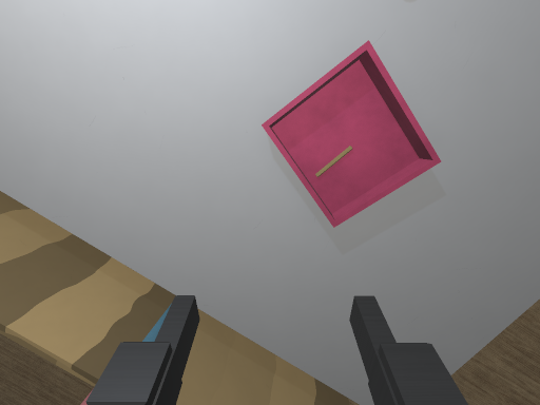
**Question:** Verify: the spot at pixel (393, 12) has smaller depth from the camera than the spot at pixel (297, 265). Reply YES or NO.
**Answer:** YES

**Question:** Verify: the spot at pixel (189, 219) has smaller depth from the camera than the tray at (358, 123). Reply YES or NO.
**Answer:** NO

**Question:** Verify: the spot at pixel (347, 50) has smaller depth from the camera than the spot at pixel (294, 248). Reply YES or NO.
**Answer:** YES

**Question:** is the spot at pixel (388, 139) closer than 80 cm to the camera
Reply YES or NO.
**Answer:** YES

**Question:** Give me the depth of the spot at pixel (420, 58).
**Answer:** approximately 32.1 cm

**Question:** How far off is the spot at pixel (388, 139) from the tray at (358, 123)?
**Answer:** approximately 5.0 cm

